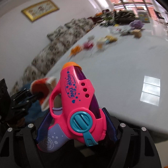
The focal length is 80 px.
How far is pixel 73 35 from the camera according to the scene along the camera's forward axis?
1.642 metres

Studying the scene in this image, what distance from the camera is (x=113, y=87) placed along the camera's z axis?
0.205m

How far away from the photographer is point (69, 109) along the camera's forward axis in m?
0.083

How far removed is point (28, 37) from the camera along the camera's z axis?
3.699 ft

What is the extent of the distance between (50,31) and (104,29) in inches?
57.94

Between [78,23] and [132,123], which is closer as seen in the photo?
[132,123]

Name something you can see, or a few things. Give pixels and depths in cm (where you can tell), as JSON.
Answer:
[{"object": "brown box", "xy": [137, 33]}, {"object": "pink toy gun", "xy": [75, 103], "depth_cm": 8.5}]

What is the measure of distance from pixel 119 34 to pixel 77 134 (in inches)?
20.82

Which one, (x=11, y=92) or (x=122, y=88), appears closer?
(x=122, y=88)

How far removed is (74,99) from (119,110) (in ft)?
0.406

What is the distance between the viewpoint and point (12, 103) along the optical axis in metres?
0.166

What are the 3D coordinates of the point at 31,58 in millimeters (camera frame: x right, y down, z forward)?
(-1027, -523, 1267)

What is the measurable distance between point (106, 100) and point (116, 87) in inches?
1.79

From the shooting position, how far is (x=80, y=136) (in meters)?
0.074

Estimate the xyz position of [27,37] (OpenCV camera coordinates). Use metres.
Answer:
(-1.117, -1.001, 1.104)

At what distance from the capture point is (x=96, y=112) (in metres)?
0.086

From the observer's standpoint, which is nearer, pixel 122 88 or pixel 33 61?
pixel 122 88

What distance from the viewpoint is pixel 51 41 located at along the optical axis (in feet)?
4.900
